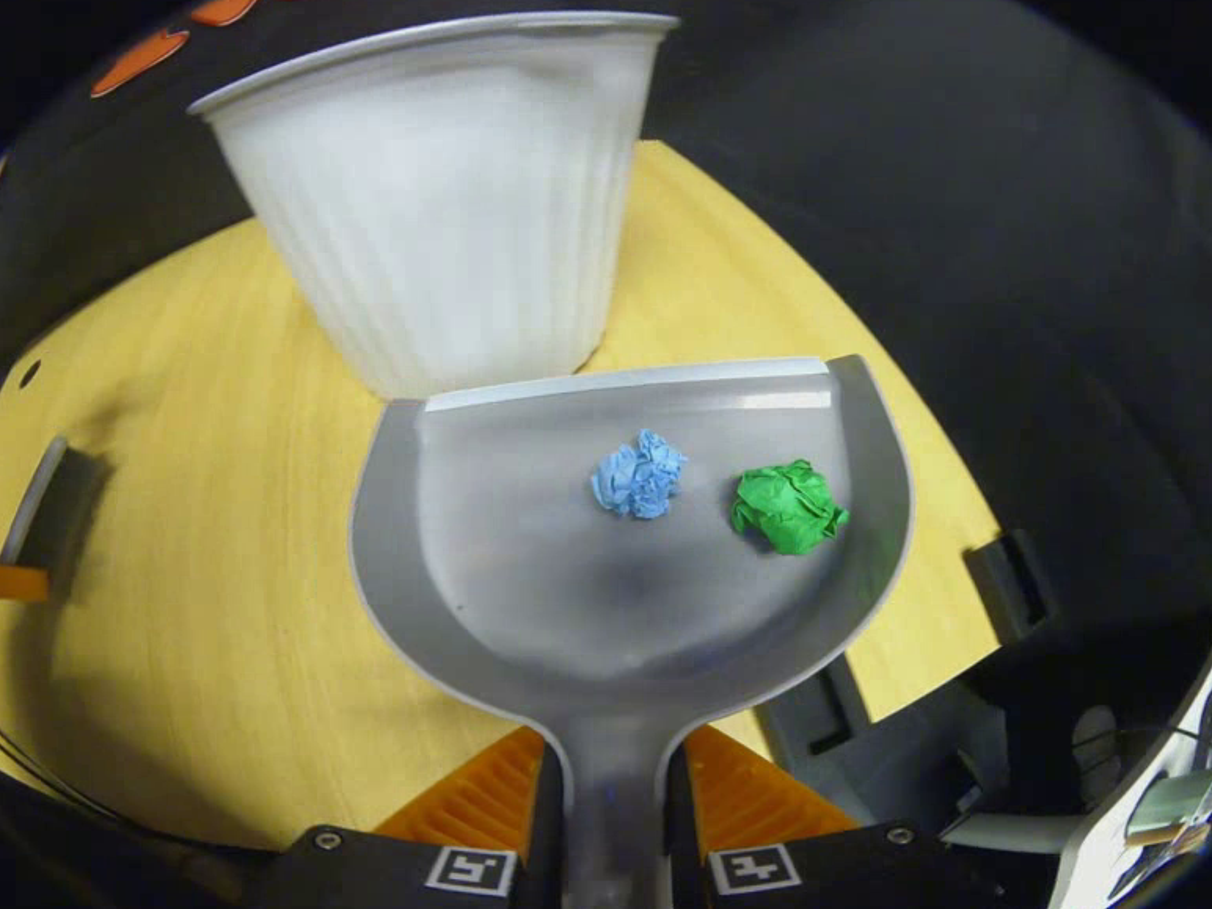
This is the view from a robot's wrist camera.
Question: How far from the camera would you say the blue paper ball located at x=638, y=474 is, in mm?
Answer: About 176 mm

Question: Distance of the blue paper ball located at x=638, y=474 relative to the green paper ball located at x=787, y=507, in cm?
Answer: About 5.3 cm

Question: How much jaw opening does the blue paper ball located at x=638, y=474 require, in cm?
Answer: About 2.9 cm

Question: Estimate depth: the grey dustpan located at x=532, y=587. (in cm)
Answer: About 17.3 cm

